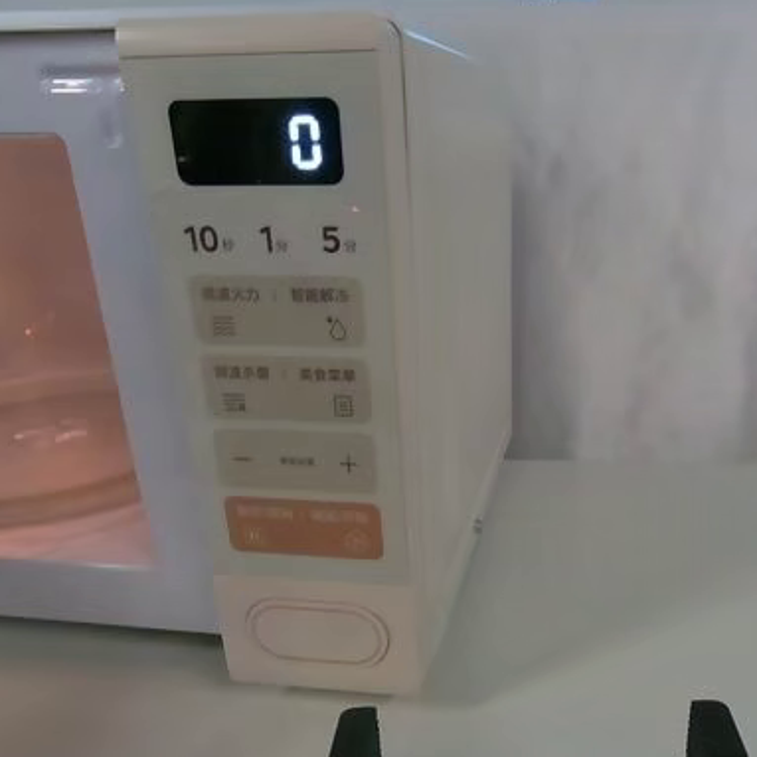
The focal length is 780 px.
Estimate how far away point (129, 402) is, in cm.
27.1
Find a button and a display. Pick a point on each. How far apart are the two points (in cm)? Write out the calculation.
Button: at (253, 459), depth ≈ 27.3 cm
Display: at (228, 139), depth ≈ 22.9 cm
Gap in the image plane ≈ 9.5 cm
Depth gap = 27.3 - 22.9 = 4.4 cm
Distance = sqrt(gap in the image plane^2 + depth gap^2) = sqrt(9.5^2 + 4.4^2) = 10.5 cm
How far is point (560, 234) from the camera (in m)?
0.571
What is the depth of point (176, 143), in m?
0.232
